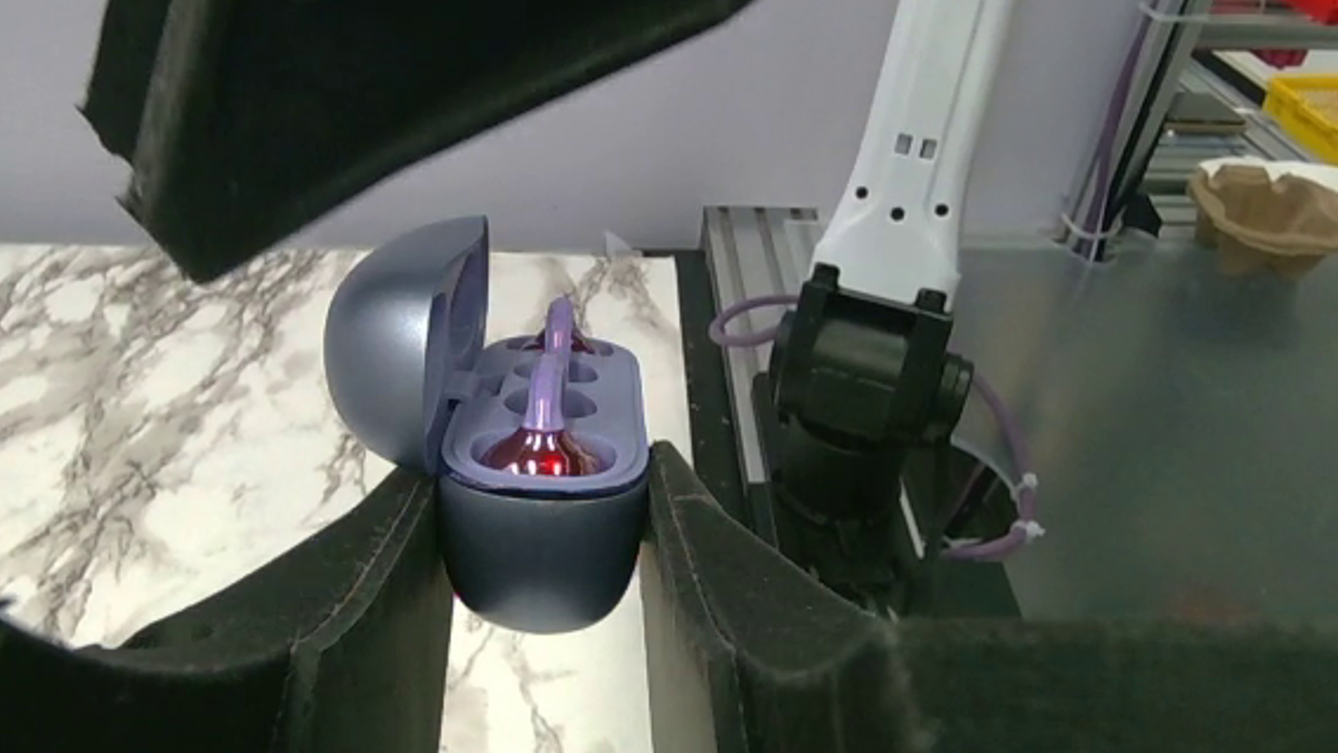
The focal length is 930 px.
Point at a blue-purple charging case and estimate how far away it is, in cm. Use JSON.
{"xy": [539, 551], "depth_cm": 11.1}
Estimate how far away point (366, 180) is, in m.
0.117
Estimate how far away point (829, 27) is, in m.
0.663
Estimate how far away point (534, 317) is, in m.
0.649
